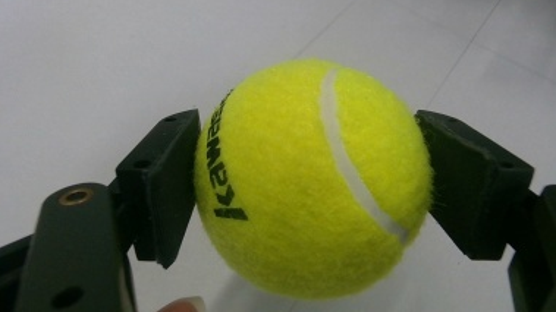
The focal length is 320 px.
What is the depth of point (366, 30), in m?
0.242
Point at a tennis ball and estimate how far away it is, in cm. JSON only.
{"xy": [313, 169], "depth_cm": 7.2}
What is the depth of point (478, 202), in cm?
8.0
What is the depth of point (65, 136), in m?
0.180
